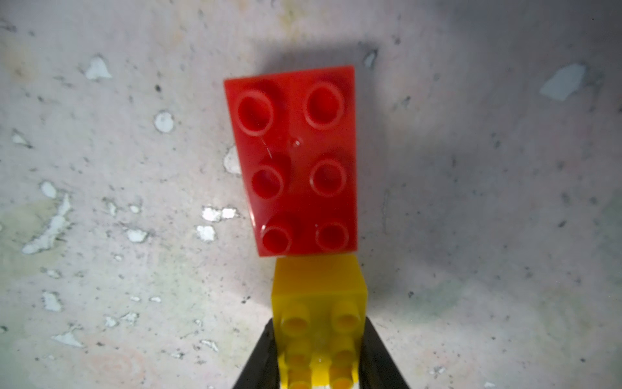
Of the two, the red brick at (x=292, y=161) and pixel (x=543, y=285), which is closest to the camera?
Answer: The red brick at (x=292, y=161)
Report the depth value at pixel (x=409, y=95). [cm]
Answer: 7.0 cm
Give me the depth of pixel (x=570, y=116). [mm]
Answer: 70 mm
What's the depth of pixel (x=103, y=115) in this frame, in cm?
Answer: 7.6 cm
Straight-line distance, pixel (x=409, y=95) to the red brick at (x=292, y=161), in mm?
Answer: 44 mm
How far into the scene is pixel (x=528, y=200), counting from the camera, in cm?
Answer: 8.0 cm
